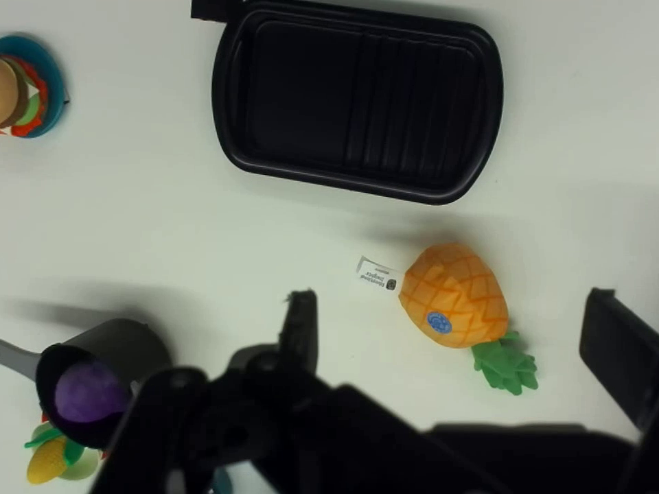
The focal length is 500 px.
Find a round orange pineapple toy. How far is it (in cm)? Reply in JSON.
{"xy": [450, 296], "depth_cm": 40.1}
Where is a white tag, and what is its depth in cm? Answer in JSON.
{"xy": [377, 275], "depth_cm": 50.6}
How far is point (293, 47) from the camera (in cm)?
46.4
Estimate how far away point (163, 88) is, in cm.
50.3
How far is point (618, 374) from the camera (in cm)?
14.0
